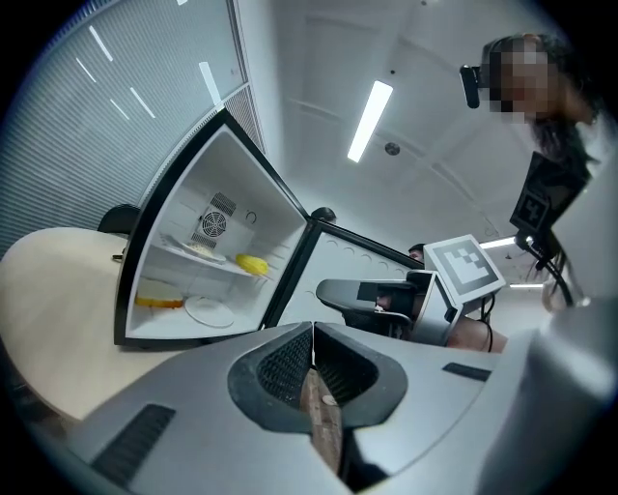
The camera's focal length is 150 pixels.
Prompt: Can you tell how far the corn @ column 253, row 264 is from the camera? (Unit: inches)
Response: 15.4 in

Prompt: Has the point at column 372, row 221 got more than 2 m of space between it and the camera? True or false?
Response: true

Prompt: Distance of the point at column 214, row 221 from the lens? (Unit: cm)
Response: 40.1 cm

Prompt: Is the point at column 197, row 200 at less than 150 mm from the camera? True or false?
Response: false

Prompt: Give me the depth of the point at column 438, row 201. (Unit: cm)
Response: 246.0 cm

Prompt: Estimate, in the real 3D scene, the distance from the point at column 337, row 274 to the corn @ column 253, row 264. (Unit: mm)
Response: 248 mm

